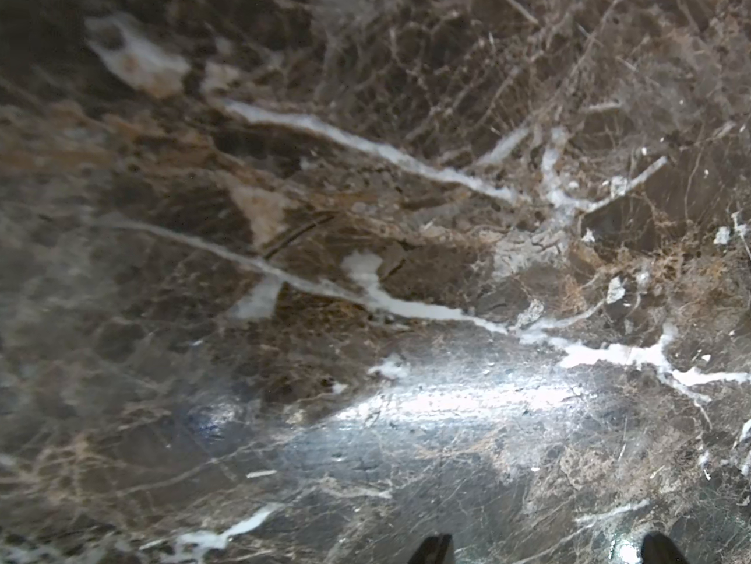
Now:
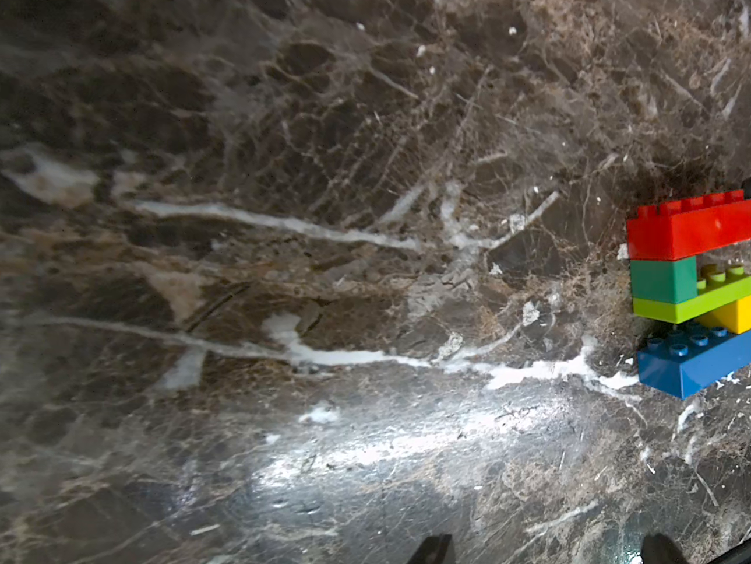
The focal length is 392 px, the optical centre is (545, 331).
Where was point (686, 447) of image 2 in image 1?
[745, 457]
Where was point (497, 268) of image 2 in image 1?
[590, 234]
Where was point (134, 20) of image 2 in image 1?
out of view
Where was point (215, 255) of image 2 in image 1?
[302, 176]
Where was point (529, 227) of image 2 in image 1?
[630, 193]
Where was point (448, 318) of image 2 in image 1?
[532, 283]
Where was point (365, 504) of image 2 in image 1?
[422, 470]
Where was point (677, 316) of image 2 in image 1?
moved
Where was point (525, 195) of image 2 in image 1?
[631, 155]
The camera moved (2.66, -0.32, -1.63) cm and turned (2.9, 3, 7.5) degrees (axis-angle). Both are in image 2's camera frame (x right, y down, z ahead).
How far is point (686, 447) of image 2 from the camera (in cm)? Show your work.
Match in image 1: (745, 457)
Lens distortion: small, but non-square pixels can throw off triangulation
Depth by eye ≈ 26.4 cm
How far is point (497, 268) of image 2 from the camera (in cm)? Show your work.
Match in image 1: (590, 234)
Lens distortion: small
Without the rotation = (590, 234) rotated by (-2.9, -3, -7.5) degrees = (557, 251)
Parallax in x = 557 − 497 = 60 px
Pixels from centre = 557 − 545 = 12 px
Depth = (focal length × move right − pixels from centre × move ahead) / parallax = (392 × 2.66 − 12 × (-1.63)) / 60 = (1042.72 − (-19.56)) / 60 = 1062.28 / 60 = 17.7 cm
